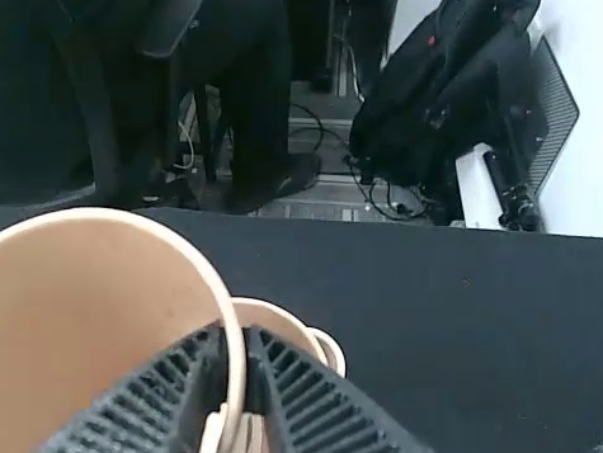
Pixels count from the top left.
the office chair at (57, 56) z-depth (centimetres) ... 68.1
depth reading for the cup at (32, 361) (centimetres) ... 16.7
camera-nearest of the black bag at (451, 81) and the surface at (305, 144) ... black bag at (451, 81)
